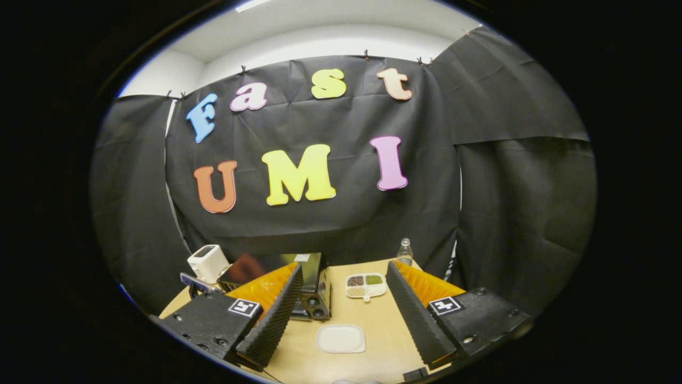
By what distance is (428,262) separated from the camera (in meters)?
0.913

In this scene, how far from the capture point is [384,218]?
859 millimetres

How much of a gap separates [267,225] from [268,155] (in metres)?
0.415

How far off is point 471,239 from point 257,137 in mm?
1358

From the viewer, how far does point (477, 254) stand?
26.81 inches

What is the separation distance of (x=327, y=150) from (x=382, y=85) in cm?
57.1

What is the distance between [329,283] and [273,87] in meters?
1.179

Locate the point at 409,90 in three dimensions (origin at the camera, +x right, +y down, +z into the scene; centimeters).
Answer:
(41.3, -72.2, 78.8)

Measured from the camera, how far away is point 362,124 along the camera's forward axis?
0.816m

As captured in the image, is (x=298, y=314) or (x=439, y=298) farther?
(x=298, y=314)

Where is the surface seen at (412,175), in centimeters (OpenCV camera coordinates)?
(37.7, -11.9, 85.1)

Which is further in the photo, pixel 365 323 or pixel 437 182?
pixel 437 182

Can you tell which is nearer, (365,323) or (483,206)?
(365,323)

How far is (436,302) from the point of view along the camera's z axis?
0.066 metres

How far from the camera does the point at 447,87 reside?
0.680 meters

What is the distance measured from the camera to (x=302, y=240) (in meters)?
0.837

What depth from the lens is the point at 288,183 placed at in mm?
829
